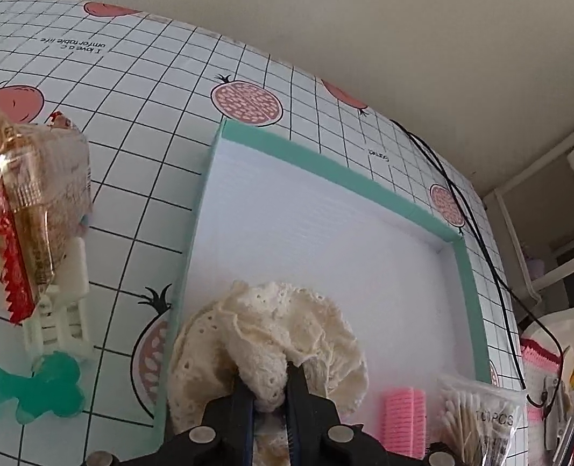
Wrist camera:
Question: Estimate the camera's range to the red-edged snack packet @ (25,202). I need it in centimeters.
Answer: Around 5.9cm

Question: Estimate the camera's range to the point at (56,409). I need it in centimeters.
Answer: Around 8.9cm

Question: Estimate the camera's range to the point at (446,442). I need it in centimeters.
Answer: Around 15.5cm

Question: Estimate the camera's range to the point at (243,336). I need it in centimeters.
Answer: Around 9.6cm

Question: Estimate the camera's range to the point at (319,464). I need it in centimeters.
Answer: Around 6.4cm

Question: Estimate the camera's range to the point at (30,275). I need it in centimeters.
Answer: Around 6.4cm

